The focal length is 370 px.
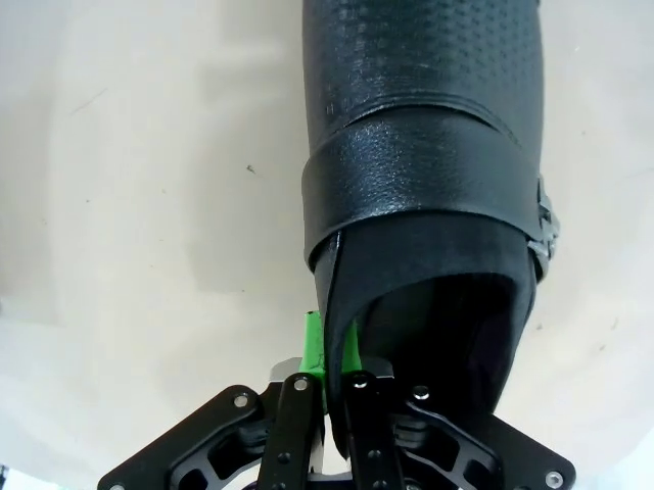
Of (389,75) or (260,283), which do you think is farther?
(260,283)

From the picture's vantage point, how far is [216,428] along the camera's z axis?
0.09 meters

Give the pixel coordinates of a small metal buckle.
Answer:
(547,229)

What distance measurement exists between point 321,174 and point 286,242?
0.261 feet

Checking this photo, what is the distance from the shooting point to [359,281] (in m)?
0.09

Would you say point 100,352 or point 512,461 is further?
point 100,352

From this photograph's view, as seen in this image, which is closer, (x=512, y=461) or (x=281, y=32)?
(x=512, y=461)

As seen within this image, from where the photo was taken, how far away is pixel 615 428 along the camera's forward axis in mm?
294

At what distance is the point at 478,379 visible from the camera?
0.11 meters

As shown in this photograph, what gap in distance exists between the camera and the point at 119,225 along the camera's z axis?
17.0 centimetres

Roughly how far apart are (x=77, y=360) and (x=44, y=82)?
0.610 feet

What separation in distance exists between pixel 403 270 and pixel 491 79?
0.07 m

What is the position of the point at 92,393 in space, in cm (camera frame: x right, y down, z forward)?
(-18.1, 10.7, 23.2)

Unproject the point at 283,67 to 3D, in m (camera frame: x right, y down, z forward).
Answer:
(-0.018, -0.077, 0.140)

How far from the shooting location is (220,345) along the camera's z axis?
0.21m

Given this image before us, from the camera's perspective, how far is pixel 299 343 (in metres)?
0.21

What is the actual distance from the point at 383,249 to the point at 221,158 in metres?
0.10

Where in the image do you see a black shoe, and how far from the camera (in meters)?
(424, 184), 0.089 meters

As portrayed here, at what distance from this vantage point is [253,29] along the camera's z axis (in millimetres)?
131
